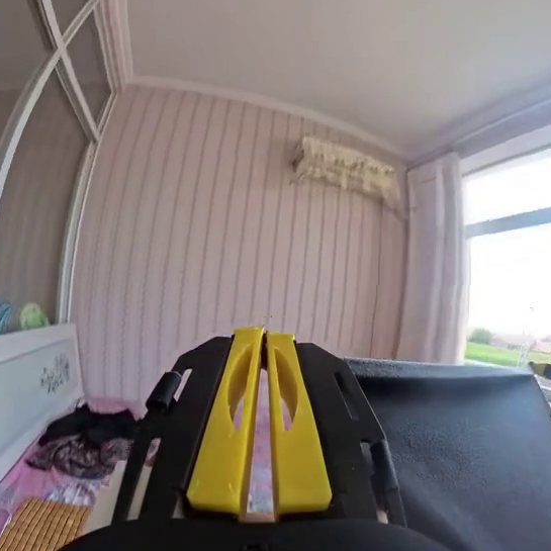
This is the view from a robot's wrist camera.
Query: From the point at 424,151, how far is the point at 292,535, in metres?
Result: 3.085 metres
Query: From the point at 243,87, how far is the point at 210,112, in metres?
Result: 0.345 metres
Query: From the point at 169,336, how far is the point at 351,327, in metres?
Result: 1.447 metres
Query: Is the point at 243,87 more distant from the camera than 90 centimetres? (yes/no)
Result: yes
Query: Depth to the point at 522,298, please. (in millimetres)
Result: 1702 millimetres
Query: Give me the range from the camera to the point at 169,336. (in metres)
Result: 1.859 metres
